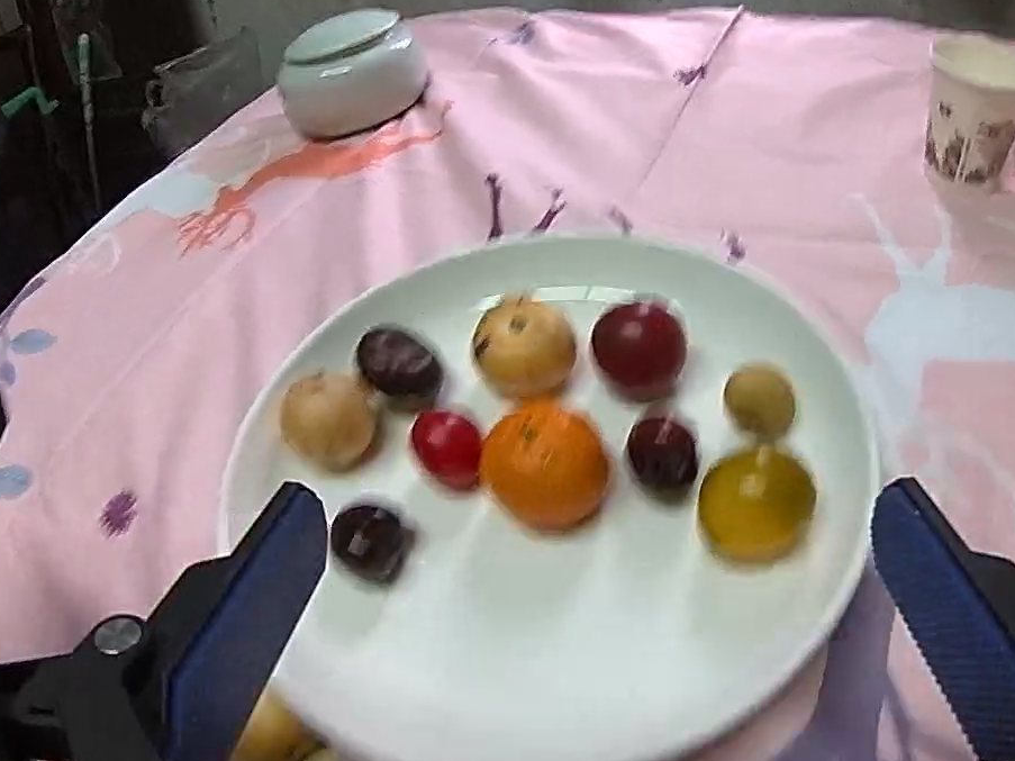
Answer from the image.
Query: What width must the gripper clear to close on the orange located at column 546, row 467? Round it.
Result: Approximately 5 centimeters
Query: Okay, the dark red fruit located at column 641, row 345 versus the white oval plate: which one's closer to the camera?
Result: The white oval plate
